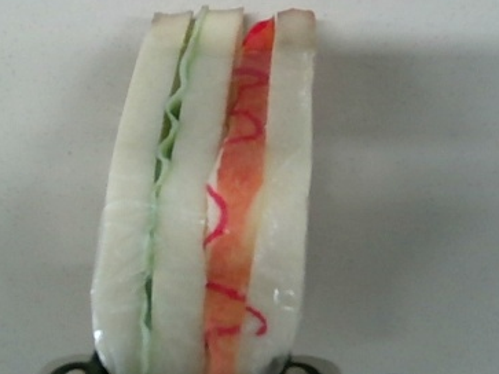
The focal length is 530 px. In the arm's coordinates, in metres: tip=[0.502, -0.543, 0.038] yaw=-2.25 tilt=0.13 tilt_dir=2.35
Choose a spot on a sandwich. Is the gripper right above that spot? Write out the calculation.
Sandwich: at (208, 250)
Spot straight below the gripper: (203, 330)
Error right in the image ≈ 0.005 m
Error up in the image ≈ 0.043 m
Image right, in the arm's axes = (cos(yaw), sin(yaw)) = (cos(-2.25), sin(-2.25)) = (-0.628, -0.778)
Image up, in the arm's axes = (-sin(yaw), cos(yaw)) = (0.778, -0.628)
Move = error right · image right + error up · image up = 0.005 · (-0.628, -0.778) + 0.043 · (0.778, -0.628) = (0.030, -0.031) m
Goal = tip + move = (0.502, -0.543) + (0.030, -0.031) = (0.532, -0.574) m
Length of the move = √(0.030² + (-0.031)²) = 0.043 m
Lined up (within 0.02 m)? 0.043 ≥ 0.02, so no
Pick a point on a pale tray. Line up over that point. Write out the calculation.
Pale tray: at (487, 29)
Spot straight below the gripper: (203, 330)
Error right in the image ≈ 0.091 m
Error up in the image ≈ 0.088 m
Image right, in the arm's axes = (cos(yaw), sin(yaw)) = (cos(-2.25), sin(-2.25)) = (-0.628, -0.778)
Image up, in the arm's axes = (-sin(yaw), cos(yaw)) = (0.778, -0.628)
Move = error right · image right + error up · image up = 0.091 · (-0.628, -0.778) + 0.088 · (0.778, -0.628) = (0.011, -0.126) m
Goal = tip + move = (0.502, -0.543) + (0.011, -0.126) = (0.513, -0.669) m
Length of the move = √(0.011² + (-0.126)²) = 0.126 m
Lined up to begin with (within 0.02 m)? 0.126 ≥ 0.02, so no
